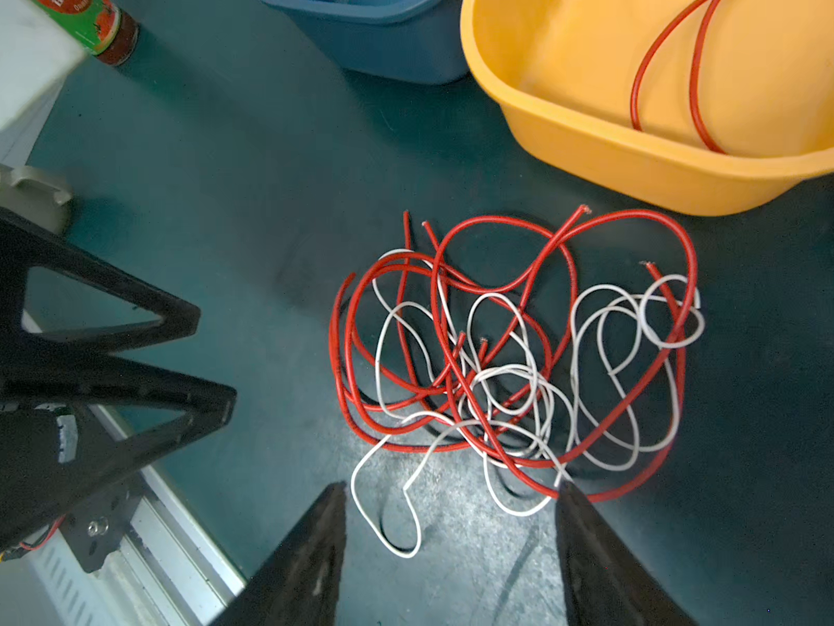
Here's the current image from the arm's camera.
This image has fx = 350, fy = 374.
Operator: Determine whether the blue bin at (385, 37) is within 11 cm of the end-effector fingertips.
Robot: nope
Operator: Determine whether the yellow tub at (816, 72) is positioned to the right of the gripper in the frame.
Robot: yep
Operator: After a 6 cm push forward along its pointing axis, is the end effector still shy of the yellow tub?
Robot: yep
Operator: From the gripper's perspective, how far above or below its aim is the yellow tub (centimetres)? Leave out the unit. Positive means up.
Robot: 10.6
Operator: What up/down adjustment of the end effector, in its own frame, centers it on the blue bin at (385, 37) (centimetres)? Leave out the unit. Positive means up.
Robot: 12.5
